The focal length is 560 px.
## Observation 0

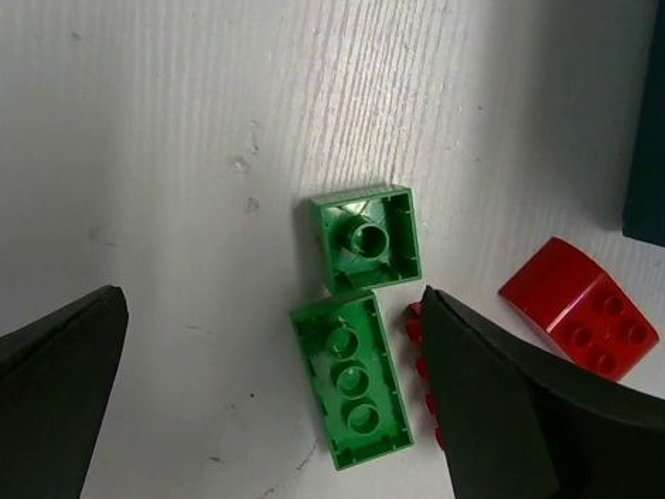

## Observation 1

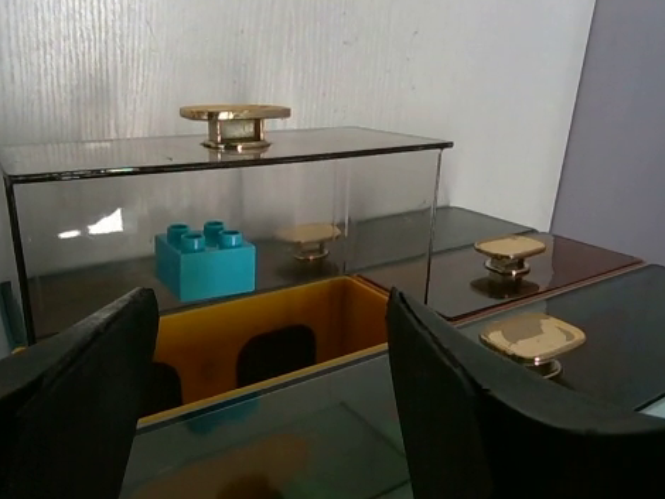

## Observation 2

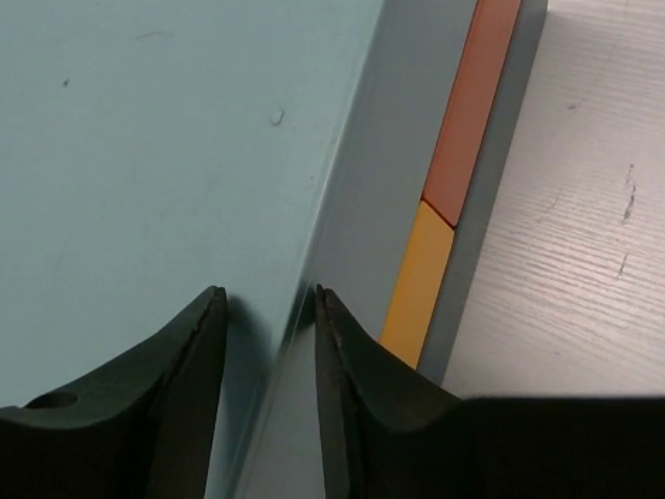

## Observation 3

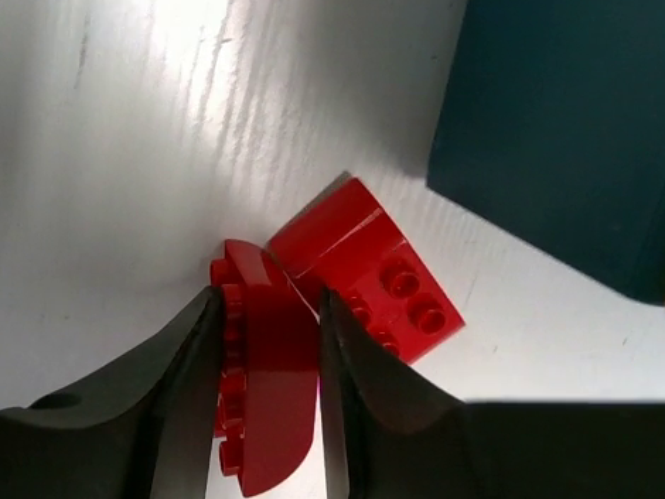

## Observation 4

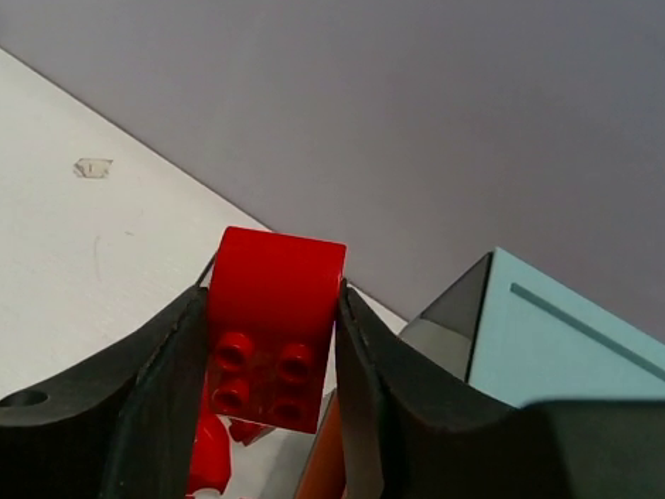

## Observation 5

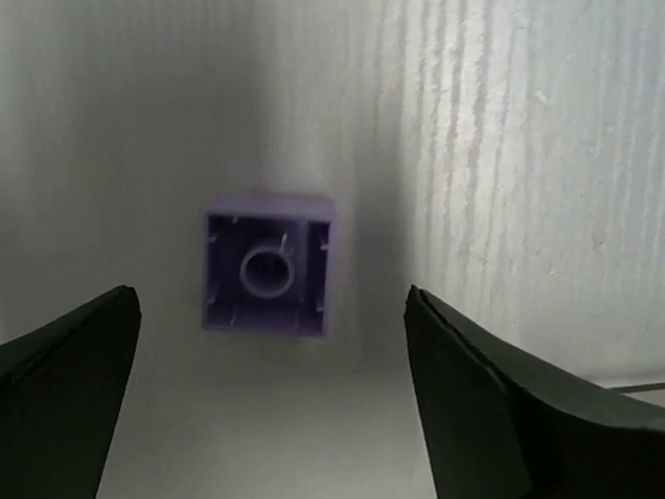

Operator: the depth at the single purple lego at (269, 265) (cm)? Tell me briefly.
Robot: Around 13.7 centimetres.
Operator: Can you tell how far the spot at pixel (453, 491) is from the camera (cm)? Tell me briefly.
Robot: 10.9 centimetres or so.
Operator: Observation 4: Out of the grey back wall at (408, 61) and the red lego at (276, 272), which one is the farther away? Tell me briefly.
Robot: That's the grey back wall.
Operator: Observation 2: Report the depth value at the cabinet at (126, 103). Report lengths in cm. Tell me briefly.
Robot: 17.6 centimetres, roughly.
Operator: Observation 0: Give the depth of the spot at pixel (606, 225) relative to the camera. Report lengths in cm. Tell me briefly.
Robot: 22.7 centimetres from the camera.
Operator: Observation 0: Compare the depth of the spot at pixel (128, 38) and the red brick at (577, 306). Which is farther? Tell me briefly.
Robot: My answer is the red brick at (577, 306).
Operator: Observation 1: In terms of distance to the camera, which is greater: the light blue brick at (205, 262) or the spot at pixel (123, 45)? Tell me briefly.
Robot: The farther one is the spot at pixel (123, 45).
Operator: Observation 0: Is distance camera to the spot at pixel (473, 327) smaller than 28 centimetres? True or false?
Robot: True.
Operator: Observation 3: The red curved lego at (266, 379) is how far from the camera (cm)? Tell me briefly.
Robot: Roughly 13.5 centimetres from the viewpoint.
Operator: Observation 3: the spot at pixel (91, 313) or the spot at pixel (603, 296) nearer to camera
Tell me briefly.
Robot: The spot at pixel (91, 313), by the look of it.
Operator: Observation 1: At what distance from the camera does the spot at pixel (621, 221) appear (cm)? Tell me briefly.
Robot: That's 49.1 centimetres.
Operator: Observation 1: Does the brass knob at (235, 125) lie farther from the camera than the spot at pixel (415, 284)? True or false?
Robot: False.
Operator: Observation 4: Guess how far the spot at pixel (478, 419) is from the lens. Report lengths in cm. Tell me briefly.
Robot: 7.1 centimetres, roughly.
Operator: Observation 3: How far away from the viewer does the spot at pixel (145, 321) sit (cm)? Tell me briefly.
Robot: Its depth is about 15.1 centimetres.
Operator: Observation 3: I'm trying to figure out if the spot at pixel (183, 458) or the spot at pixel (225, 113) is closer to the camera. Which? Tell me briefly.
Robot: It's the spot at pixel (183, 458).
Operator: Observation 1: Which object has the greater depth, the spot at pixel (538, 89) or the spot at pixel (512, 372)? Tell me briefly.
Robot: The spot at pixel (538, 89) is the more distant one.
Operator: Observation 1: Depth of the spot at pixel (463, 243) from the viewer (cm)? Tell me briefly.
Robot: Close to 35.7 centimetres.
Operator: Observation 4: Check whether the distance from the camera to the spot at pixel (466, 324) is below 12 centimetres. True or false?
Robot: False.
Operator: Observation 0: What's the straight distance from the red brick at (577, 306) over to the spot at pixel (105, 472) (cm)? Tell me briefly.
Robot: ~18.9 centimetres
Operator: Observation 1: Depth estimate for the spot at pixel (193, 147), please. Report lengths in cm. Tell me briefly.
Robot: Maybe 19.3 centimetres.
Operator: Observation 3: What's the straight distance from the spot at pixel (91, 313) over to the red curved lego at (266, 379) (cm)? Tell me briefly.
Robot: Roughly 5.2 centimetres.
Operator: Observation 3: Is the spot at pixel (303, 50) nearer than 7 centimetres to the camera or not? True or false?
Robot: False.
